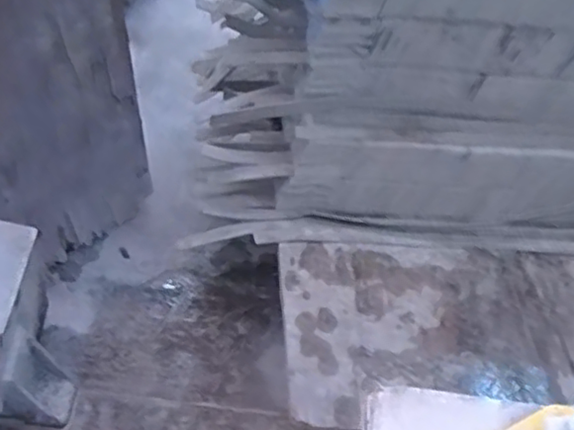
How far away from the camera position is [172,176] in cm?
199.8

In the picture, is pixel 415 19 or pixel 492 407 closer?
pixel 492 407

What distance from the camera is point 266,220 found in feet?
4.893

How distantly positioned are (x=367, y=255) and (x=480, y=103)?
386 mm

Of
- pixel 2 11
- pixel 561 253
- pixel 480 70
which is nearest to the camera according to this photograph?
pixel 2 11

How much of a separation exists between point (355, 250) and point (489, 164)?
330 millimetres

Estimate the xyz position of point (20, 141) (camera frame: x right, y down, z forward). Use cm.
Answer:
(-59.5, -16.2, 142.7)

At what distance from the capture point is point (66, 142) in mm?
1534

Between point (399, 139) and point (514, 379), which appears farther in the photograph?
point (399, 139)

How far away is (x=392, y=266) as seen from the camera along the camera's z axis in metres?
1.467

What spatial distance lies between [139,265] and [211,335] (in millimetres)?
304

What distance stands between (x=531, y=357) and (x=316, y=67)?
731mm

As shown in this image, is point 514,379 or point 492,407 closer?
point 492,407

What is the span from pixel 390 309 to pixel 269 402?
1.377 ft

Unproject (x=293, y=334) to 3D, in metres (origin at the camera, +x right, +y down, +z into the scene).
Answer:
(0.012, 0.242, 1.295)

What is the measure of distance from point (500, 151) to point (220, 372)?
774mm

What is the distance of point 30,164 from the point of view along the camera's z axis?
1.477 m

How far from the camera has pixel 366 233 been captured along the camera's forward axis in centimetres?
151.3

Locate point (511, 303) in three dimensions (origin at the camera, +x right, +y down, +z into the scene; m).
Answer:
(0.472, 0.196, 1.433)

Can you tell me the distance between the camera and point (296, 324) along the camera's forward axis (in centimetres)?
131.3

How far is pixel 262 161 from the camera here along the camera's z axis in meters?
1.503

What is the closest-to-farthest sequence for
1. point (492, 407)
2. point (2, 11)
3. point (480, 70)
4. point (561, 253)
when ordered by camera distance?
point (492, 407) < point (2, 11) < point (480, 70) < point (561, 253)

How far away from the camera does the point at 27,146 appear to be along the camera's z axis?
4.755 ft
